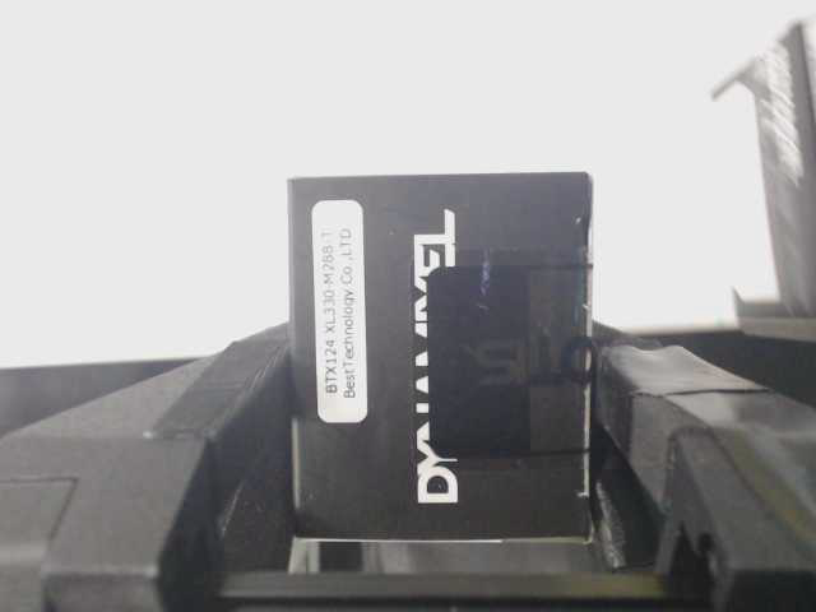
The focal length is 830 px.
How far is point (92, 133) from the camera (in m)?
0.218
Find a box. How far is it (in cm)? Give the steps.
Location: (440, 315)
Endpoints: (440, 176), (440, 538)
Size in pixels = 538 − 176 = 362 px
True size ≈ 5.9 cm
Distance from the camera = focal length × true size ÷ size in pixels = 830 × 5.9 ÷ 362 = 13.5 cm
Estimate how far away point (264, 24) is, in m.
0.214
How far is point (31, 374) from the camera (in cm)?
22.1
